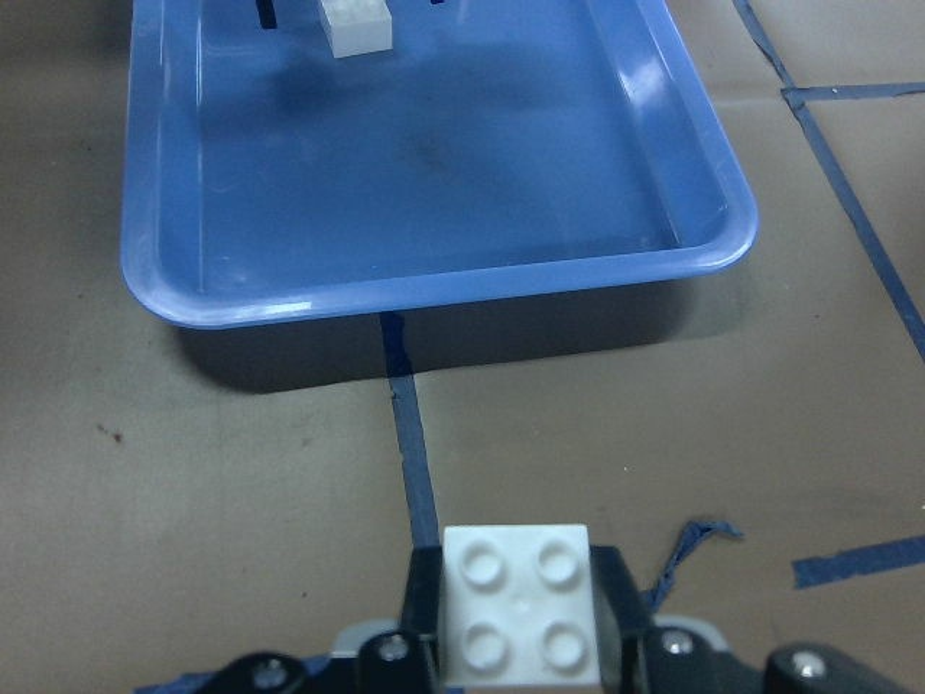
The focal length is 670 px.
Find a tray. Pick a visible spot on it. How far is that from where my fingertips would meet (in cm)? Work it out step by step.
Where the fingertips would meet: pixel (514, 589), depth: about 16.0 cm
Tray: pixel (535, 148), depth: about 33.8 cm
Forward = object depth - fingertip depth = 33.8 - 16.0 = 17.8 cm
Right of the fingertips: about 2.3 cm
Down from the fingertips: about -15.8 cm
Total distance = sqrt(forward^2 + right^2 + down^2) = sqrt(17.8^2 + 2.3^2 + (-15.8)^2) = 23.9 cm
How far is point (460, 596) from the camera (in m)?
0.143
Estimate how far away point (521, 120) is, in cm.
34.5
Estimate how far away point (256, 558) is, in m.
0.241
